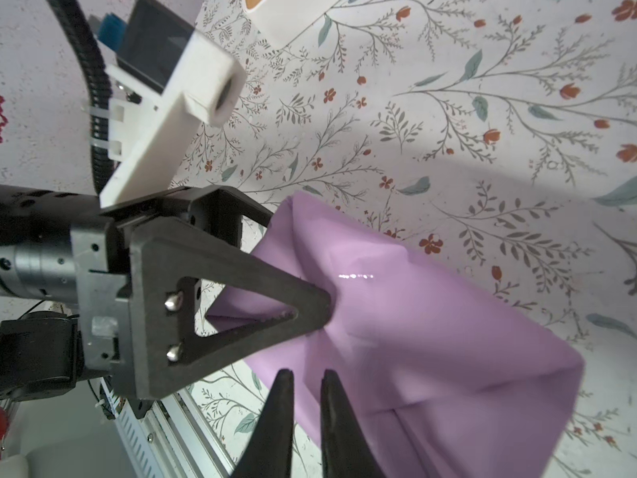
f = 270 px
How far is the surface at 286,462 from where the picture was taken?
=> 7.2 cm
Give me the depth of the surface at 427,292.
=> 10.7 cm
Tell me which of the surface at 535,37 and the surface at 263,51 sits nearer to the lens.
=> the surface at 535,37
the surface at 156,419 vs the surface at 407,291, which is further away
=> the surface at 156,419
